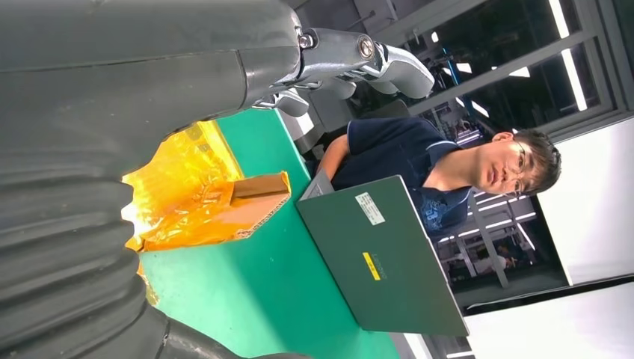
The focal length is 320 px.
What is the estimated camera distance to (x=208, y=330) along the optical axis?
38.1 cm

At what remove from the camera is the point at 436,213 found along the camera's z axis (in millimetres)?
838
